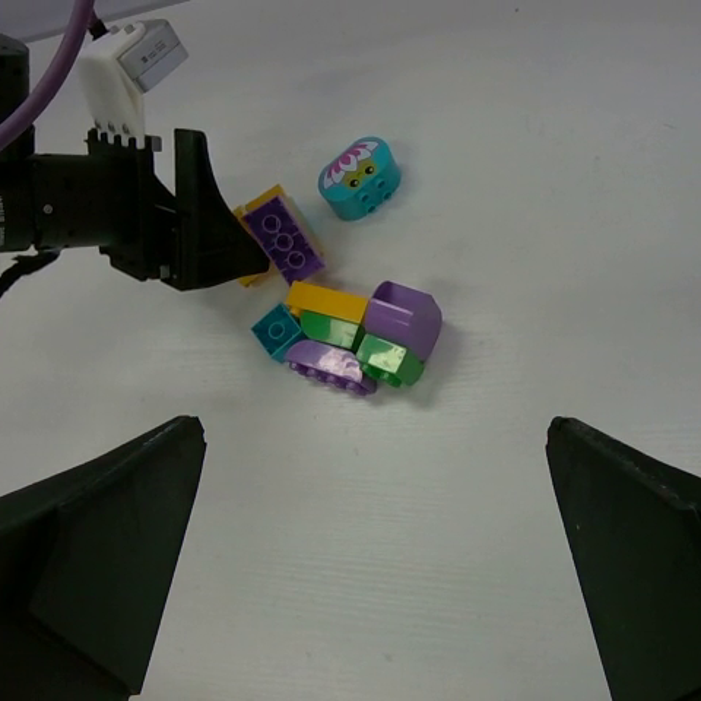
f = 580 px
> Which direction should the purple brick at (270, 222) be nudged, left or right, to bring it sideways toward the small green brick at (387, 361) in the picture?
right
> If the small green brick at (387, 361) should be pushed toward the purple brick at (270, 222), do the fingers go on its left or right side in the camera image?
right
